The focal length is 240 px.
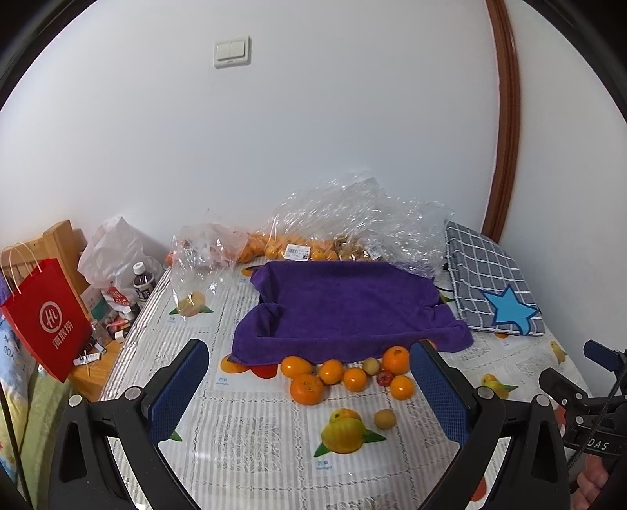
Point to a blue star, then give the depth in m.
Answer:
(512,308), 0.378 m

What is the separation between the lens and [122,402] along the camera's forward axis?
0.055 m

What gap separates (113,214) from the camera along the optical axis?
55.4 cm

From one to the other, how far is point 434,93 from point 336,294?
1.956 ft

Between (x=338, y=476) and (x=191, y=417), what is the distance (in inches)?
7.51

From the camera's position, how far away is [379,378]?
28.9 cm

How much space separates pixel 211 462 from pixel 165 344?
215mm

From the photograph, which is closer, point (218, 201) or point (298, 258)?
point (298, 258)

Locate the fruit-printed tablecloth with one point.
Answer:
(250, 439)

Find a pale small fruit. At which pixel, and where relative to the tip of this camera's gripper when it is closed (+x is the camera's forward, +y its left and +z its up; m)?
(370, 366), offset (0.176, -0.083, -0.094)

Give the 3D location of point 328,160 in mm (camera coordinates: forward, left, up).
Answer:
(550, -47, 276)

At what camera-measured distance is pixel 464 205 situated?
2.066 ft

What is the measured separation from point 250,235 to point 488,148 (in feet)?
2.542

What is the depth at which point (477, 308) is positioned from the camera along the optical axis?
1.285 feet

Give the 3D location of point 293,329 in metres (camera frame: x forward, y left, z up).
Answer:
(0.380, 0.025, -0.092)

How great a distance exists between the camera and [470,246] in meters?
0.513

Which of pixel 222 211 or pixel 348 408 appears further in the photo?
pixel 222 211

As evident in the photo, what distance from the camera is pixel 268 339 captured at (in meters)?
0.318

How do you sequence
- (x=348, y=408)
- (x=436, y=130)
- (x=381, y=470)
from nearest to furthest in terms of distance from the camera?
(x=381, y=470), (x=348, y=408), (x=436, y=130)

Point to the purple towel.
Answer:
(345,306)

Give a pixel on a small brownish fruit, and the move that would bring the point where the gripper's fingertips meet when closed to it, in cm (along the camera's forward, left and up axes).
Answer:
(385,419), offset (11.4, -9.3, -14.4)

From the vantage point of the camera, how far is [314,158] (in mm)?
547
